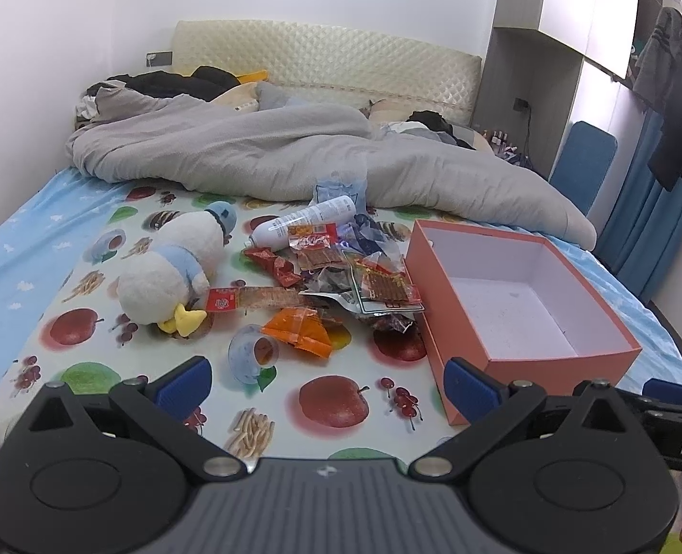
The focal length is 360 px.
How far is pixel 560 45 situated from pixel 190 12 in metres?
2.117

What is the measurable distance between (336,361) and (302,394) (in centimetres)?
7.8

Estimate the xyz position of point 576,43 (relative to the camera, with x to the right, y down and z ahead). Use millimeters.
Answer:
(1297, -1265, 1311)

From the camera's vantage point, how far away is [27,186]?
1108 mm

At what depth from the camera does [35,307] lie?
439 mm

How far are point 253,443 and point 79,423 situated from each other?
322 millimetres

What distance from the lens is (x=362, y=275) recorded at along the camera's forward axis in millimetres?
543

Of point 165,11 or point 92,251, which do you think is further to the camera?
point 165,11

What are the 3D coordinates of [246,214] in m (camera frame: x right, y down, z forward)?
(-0.214, -0.143, 0.789)

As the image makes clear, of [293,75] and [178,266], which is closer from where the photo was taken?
[178,266]

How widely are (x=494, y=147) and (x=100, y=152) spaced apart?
2.133m

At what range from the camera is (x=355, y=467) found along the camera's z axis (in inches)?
2.38

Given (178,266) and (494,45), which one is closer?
(178,266)

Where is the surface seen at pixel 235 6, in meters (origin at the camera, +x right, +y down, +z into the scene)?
(-0.595, -1.571, 1.577)

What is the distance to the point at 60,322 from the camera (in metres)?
0.431

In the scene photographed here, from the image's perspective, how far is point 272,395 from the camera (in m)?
0.413

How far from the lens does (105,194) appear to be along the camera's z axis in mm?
764

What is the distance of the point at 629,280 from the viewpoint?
1870 millimetres

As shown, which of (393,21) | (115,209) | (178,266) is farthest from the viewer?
(393,21)

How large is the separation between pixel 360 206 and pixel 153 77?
1335 millimetres

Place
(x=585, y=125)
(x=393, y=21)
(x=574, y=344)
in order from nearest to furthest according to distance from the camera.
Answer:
1. (x=574, y=344)
2. (x=585, y=125)
3. (x=393, y=21)

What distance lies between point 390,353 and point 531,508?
47.4cm

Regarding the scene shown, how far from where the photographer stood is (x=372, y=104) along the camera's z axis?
6.240ft
